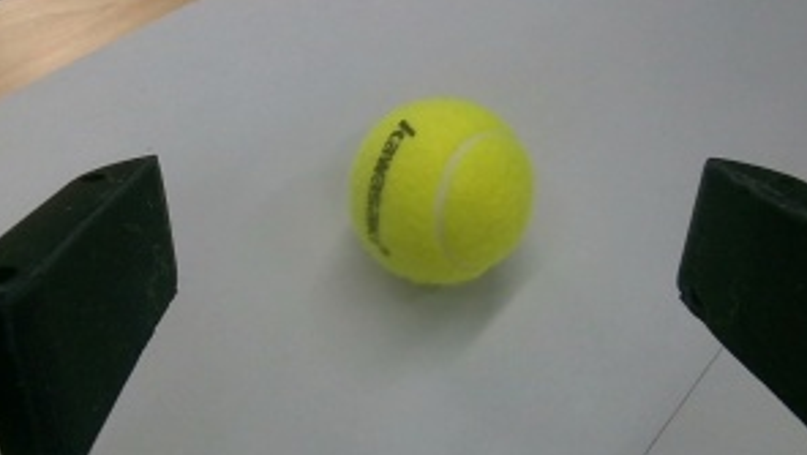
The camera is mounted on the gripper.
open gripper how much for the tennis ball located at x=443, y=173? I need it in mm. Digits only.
60
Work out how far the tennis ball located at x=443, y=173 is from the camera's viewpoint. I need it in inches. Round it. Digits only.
7
